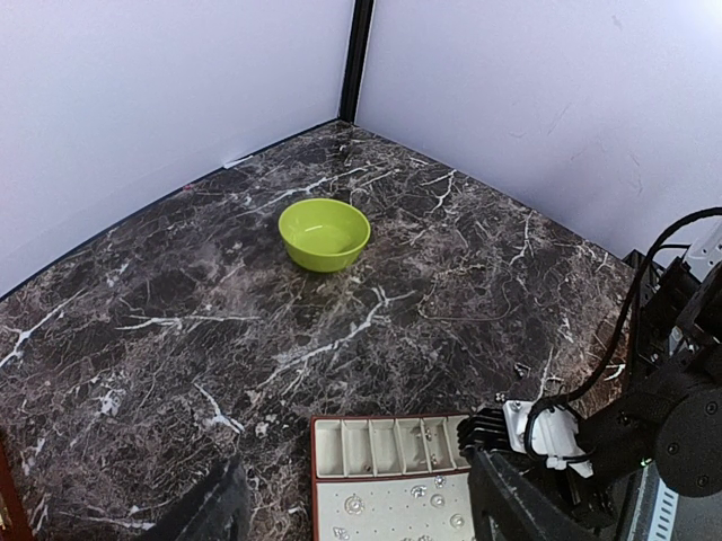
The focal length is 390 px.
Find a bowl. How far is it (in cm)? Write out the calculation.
Position in the image: (324, 231)
Edge pixels: (281, 235), (369, 235)
Size in pixels = 369 - 281 = 88 px
Real size ~ 10.9 cm
Depth = focal length * real size / size in pixels = 390 * 10.9 / 88 = 48.3 cm
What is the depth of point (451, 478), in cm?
29.8
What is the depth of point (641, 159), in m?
0.56
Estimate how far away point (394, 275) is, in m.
0.50
